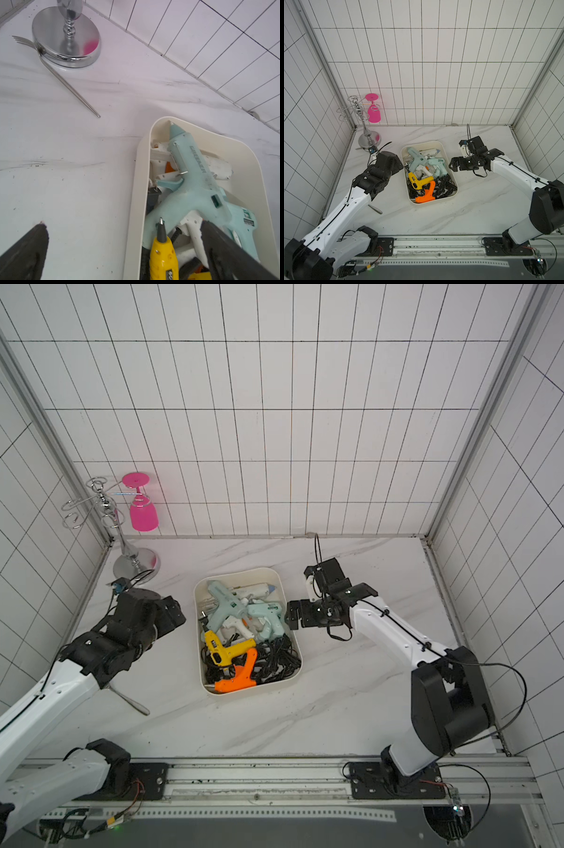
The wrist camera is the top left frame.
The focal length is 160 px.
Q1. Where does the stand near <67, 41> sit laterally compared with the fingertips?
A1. left by 11 cm

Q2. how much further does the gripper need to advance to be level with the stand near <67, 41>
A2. 33 cm

